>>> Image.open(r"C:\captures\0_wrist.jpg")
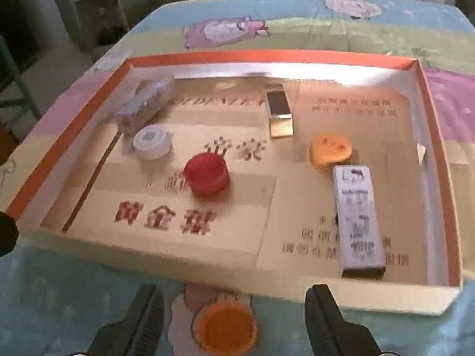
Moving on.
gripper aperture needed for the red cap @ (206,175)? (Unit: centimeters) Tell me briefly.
Width-wise, the red cap @ (206,175) comes in at 3.0 cm.
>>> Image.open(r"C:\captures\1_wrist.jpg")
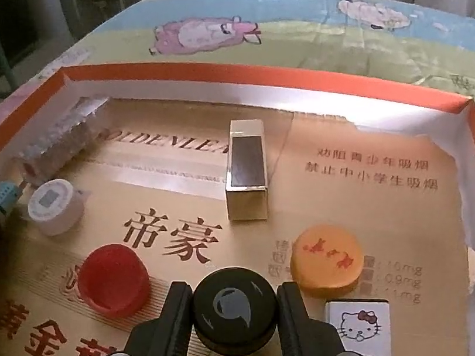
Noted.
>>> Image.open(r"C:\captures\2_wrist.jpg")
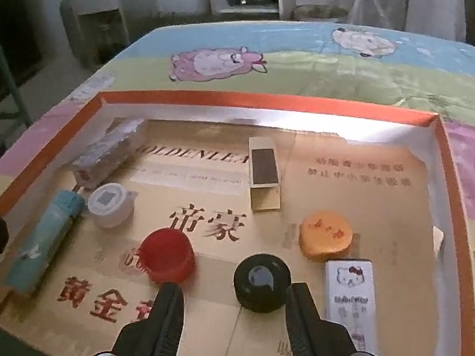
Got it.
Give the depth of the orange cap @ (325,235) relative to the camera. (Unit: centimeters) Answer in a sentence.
The camera is separated from the orange cap @ (325,235) by 19.1 cm.
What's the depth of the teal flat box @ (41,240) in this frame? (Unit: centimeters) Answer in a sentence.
The teal flat box @ (41,240) has a depth from the camera of 21.2 cm.
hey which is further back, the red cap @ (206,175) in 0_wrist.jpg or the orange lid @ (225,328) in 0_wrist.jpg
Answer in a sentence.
Of the red cap @ (206,175) in 0_wrist.jpg and the orange lid @ (225,328) in 0_wrist.jpg, the one with the larger depth is the red cap.
